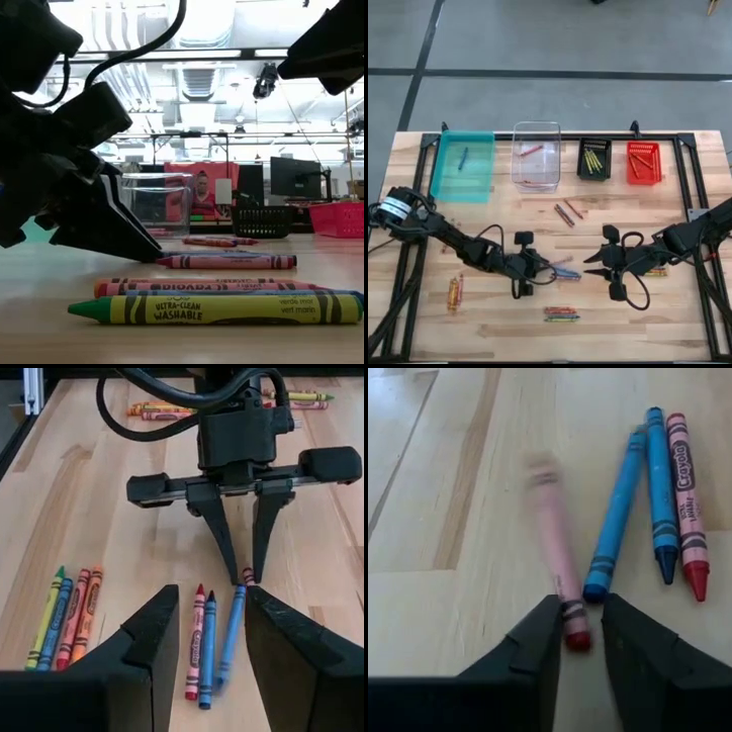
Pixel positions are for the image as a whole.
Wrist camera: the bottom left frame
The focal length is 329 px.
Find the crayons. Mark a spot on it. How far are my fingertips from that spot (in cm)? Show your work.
Where the fingertips would meet: pixel (217, 603), depth ≈ 10.9 cm
Crayons: pixel (210, 631), depth ≈ 24.9 cm
Ahead = object depth - fingertip depth = 24.9 - 10.9 = 14.0 cm
Right of the fingertips ≈ 0.8 cm
Down from the fingertips ≈ 4.5 cm
Distance = sqrt(ahead^2 + right^2 + down^2) = sqrt(14.0^2 + 0.8^2 + 4.5^2) = 14.7 cm
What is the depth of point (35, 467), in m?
0.389
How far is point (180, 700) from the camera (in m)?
0.225
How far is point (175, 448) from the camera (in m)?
0.407
